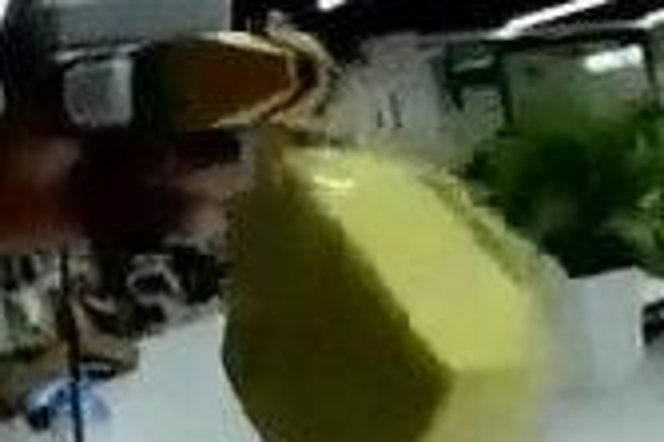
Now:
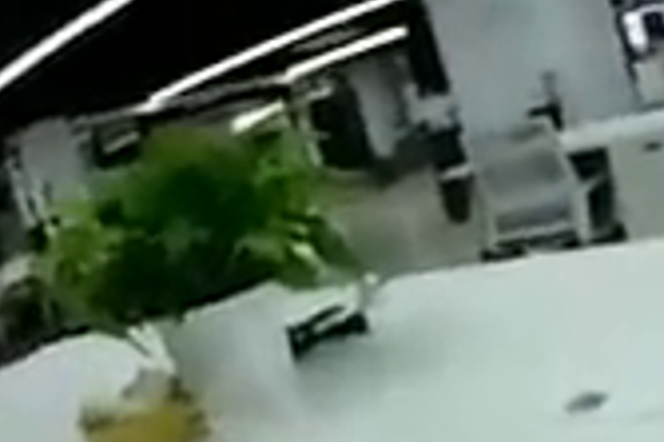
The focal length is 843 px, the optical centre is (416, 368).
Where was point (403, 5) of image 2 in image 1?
out of view
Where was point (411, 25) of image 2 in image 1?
out of view
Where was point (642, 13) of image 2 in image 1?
out of view
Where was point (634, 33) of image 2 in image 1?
out of view
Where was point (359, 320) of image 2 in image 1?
out of view
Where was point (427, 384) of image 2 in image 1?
out of view
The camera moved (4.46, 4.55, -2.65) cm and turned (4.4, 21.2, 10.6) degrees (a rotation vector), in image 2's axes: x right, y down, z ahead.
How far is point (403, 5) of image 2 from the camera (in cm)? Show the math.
In image 1: out of view, so can't triangulate
Estimated depth ≈ 528.9 cm
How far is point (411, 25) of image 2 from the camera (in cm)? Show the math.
In image 1: out of view, so can't triangulate
Estimated depth ≈ 532.8 cm
